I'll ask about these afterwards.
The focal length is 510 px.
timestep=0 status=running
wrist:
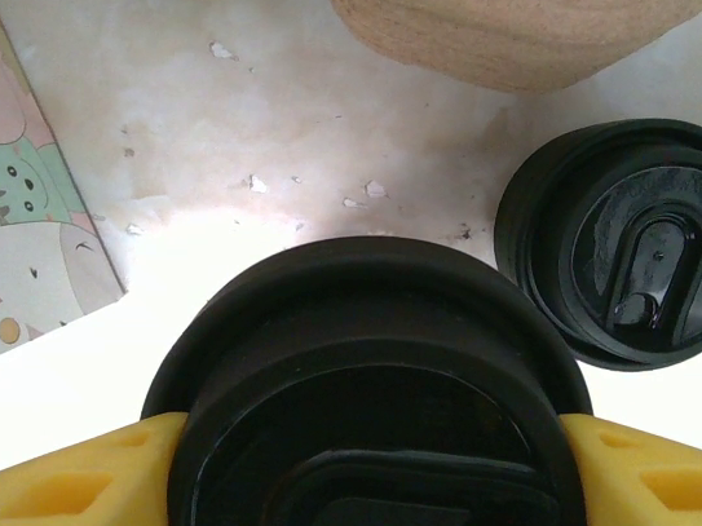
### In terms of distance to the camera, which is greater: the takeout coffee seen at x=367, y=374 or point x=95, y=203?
point x=95, y=203

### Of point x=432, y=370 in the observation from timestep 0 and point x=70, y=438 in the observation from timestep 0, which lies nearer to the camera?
point x=432, y=370 in the observation from timestep 0

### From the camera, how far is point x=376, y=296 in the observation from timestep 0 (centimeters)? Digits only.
8.7

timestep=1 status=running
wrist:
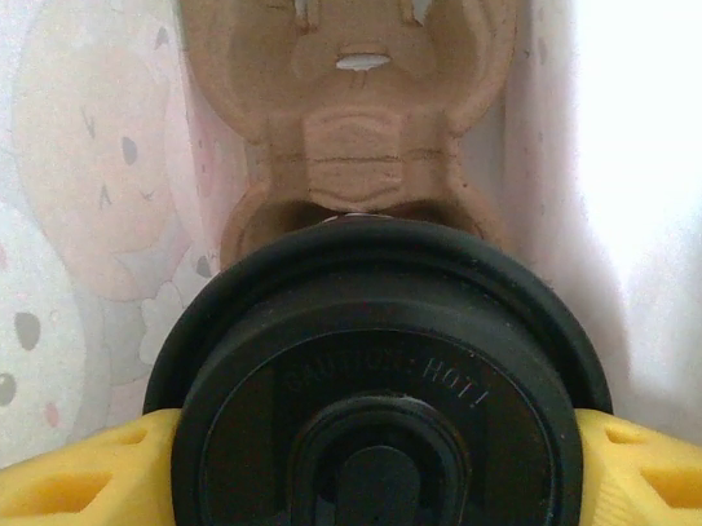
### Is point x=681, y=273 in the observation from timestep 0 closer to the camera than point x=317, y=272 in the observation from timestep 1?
no

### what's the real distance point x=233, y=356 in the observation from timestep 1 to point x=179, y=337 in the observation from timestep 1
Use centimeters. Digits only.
2.0

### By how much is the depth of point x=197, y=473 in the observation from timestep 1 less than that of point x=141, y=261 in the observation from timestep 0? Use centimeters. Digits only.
13.3

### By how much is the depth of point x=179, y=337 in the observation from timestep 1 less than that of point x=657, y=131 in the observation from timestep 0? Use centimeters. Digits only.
6.5

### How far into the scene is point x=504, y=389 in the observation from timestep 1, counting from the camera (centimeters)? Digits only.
8.0

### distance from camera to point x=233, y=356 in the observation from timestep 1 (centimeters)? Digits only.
7.9

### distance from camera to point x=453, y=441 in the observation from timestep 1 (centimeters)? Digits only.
8.1

